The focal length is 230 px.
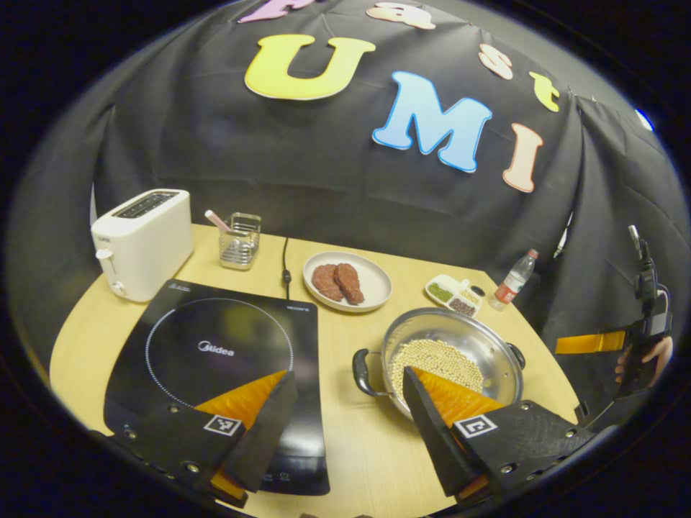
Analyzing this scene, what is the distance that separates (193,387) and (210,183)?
2.097 ft

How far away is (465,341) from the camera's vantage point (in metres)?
0.400

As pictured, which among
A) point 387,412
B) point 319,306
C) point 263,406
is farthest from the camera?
point 319,306

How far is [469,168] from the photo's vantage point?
25.74 inches

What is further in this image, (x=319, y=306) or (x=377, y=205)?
(x=377, y=205)

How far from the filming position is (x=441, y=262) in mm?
867

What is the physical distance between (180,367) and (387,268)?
1.961 feet

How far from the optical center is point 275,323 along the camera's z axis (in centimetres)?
32.9

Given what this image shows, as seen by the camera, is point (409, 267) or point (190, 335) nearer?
point (190, 335)

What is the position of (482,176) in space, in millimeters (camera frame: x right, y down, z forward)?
(489, -340, 670)

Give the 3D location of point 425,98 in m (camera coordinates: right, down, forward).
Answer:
(0.239, -0.557, 0.504)

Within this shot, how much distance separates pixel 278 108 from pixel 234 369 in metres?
0.686

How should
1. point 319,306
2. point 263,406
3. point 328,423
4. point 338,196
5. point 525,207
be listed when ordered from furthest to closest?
1. point 525,207
2. point 338,196
3. point 319,306
4. point 328,423
5. point 263,406

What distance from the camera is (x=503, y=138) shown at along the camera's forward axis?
0.583m

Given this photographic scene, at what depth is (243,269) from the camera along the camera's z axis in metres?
0.509

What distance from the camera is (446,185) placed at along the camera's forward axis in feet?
2.246

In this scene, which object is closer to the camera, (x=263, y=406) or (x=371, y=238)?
(x=263, y=406)

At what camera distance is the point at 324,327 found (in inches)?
16.10

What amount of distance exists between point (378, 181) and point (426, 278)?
0.369m

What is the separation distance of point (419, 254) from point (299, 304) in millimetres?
581

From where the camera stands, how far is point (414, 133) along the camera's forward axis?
0.577 metres

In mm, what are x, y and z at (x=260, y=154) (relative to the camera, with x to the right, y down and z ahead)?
(-247, -343, 567)

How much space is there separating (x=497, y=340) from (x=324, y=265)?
0.456 meters
